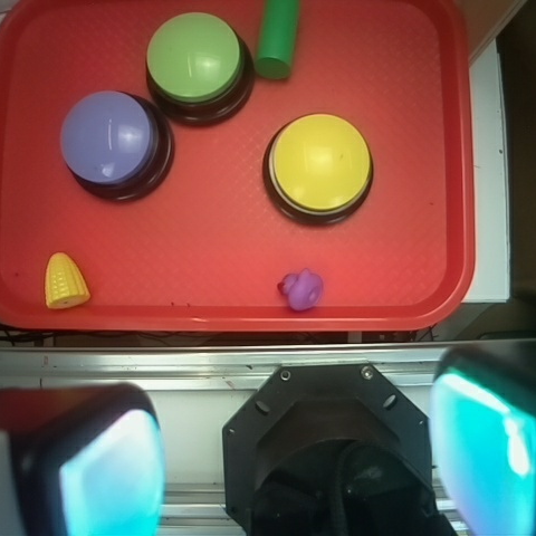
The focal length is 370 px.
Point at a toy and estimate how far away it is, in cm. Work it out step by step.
Location: (303, 288)
Endpoints: (285, 298), (321, 280)
Span in the image = √((321 − 285)² + (298 − 280)²) = 40 px
Actual span ≈ 3.0 cm
Depth = focal length × actual span ÷ span in the image = 370 × 3.0 ÷ 40 = 27.8 cm
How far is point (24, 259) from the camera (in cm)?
28.8
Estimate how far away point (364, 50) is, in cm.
29.6
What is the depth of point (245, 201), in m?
0.291
